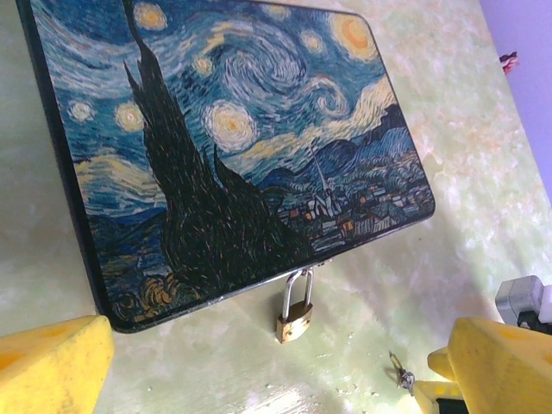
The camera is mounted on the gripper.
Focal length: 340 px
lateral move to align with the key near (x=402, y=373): right: 12 centimeters
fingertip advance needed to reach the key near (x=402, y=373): 13 centimeters
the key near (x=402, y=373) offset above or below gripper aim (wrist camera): down: 22 centimeters
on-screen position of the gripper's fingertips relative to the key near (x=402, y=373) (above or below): above
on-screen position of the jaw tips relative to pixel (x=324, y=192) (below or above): below
